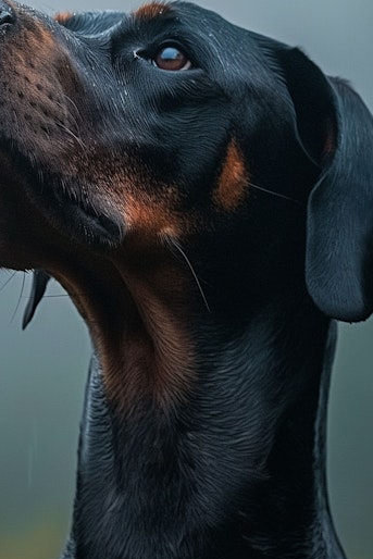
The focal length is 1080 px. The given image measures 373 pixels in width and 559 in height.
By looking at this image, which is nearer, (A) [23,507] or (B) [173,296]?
(B) [173,296]

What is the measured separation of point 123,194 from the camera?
5.57 feet

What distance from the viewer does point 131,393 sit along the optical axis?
1833mm

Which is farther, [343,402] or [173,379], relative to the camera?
[343,402]

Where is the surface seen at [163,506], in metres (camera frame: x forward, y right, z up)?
(1.77, -0.04, -0.37)

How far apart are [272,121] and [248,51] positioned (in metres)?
0.14

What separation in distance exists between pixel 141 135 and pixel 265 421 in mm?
515

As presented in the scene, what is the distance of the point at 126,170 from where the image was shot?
1.71 m

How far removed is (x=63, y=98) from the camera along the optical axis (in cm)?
162

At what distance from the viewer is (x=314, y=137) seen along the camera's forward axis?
1923mm

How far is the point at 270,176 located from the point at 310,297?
222 millimetres

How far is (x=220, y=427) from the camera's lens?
1810mm

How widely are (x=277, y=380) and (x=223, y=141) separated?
410 millimetres

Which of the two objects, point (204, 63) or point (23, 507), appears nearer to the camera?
point (204, 63)

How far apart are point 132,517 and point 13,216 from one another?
0.53 meters

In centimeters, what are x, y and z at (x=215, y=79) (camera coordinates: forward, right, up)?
(183, 5, 34)

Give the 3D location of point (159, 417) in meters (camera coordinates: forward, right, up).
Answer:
(1.82, -0.05, -0.23)

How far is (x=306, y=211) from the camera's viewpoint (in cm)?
188

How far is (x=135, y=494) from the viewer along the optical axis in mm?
1793

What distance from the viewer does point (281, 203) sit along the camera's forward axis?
73.9 inches

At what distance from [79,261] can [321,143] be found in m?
0.49
